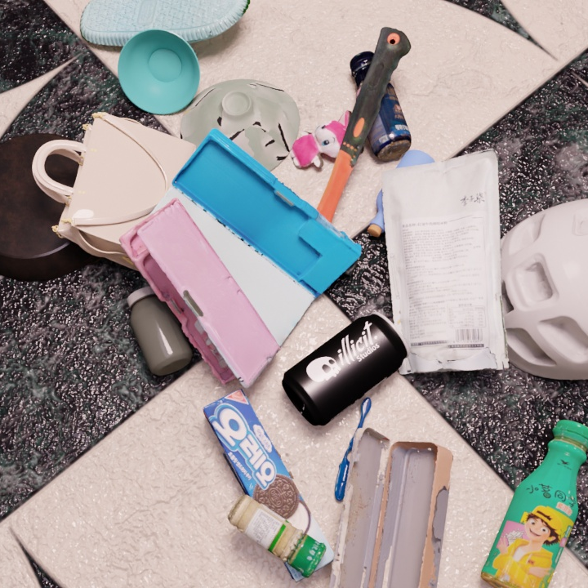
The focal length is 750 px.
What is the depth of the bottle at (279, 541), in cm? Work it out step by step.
Edge pixels: (237, 500), (325, 564)
Actual size ≈ 12.0 cm
Size in pixels = √((325 - 237)² + (564 - 500)²) = 109 px
Depth = focal length × actual size / size in pixels = 750 × 12.0 / 109 = 82.6 cm
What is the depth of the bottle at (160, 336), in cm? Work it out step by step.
Edge pixels: (141, 287), (175, 372)
Actual size ≈ 11.8 cm
Size in pixels = √((175 - 141)² + (372 - 287)²) = 92 px
Depth = focal length × actual size / size in pixels = 750 × 11.8 / 92 = 96.2 cm
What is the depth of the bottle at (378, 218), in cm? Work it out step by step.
Edge pixels: (424, 152), (367, 231)
Actual size ≈ 13.2 cm
Size in pixels = √((424 - 367)² + (231 - 152)²) = 97 px
Depth = focal length × actual size / size in pixels = 750 × 13.2 / 97 = 102.1 cm
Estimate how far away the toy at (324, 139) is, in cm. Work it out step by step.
Edge pixels: (291, 153), (349, 120)
Actual size ≈ 9.4 cm
Size in pixels = √((349 - 291)² + (153 - 120)²) = 67 px
Depth = focal length × actual size / size in pixels = 750 × 9.4 / 67 = 105.2 cm
